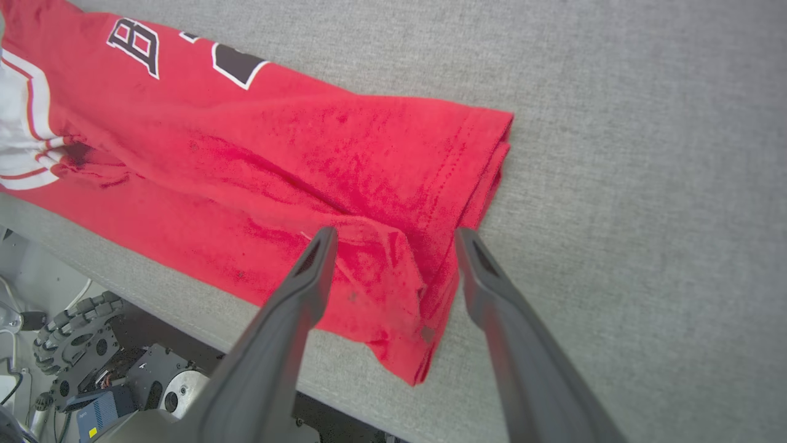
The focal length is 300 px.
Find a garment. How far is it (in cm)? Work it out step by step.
Position in the image: (187, 146)
Edge pixels: (202, 281), (259, 58)
Apparent size = sqrt((259 - 202)**2 + (281 - 58)**2) = 230 px
Actual size ~ 13.4 cm
Distance = focal length * actual size / apparent size = 300 * 13.4 / 230 = 17.5 cm
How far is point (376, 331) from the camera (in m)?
0.15
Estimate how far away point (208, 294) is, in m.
0.19
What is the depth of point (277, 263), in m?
0.17
